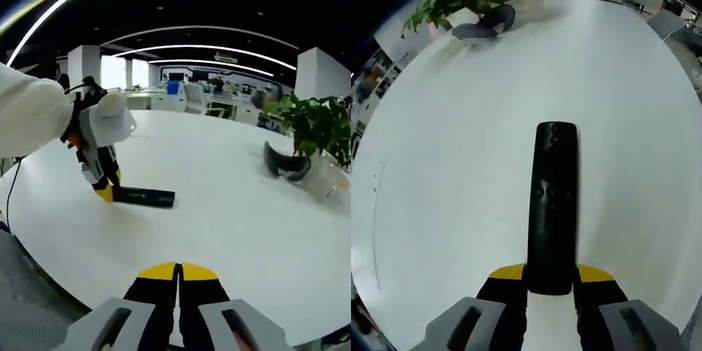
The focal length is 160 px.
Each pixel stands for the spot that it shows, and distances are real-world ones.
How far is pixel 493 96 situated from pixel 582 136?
0.427 feet

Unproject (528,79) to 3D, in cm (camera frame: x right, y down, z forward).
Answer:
(-0.3, -13.1, 18.3)

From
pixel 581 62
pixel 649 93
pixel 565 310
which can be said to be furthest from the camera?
pixel 581 62

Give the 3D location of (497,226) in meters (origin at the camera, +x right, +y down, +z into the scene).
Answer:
(-0.029, 0.047, 0.139)

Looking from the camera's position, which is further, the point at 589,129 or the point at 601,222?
the point at 589,129

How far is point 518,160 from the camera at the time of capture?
5.96 inches

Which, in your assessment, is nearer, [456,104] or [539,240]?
[539,240]

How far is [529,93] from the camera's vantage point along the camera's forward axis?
0.573 ft

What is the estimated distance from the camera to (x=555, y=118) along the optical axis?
0.513ft

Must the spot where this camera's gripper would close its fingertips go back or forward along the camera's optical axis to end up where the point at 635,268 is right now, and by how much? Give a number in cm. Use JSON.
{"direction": "back", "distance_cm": 2.1}

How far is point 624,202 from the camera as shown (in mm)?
118

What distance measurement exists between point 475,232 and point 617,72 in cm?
27.7

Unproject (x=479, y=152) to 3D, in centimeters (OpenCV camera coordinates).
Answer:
(-5.3, -2.6, 16.5)

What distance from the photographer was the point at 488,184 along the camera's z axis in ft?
0.50

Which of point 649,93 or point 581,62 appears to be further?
point 581,62

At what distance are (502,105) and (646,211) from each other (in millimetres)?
199

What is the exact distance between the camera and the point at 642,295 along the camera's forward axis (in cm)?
8.5

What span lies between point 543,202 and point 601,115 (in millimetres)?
116

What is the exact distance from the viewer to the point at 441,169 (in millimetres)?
173

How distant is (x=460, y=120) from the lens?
18.8 centimetres

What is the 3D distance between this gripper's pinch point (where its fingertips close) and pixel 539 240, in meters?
0.02

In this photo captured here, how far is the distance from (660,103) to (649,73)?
0.08 meters

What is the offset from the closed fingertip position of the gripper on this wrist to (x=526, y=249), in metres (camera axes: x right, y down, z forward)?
(-0.021, 0.005, 0.009)

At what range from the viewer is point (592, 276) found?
7.1 cm

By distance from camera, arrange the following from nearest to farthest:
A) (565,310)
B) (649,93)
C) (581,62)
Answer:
(565,310) → (649,93) → (581,62)

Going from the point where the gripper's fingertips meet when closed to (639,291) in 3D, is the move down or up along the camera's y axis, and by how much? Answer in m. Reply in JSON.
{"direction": "down", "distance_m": 0.054}

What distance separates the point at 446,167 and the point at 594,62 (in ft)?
0.83
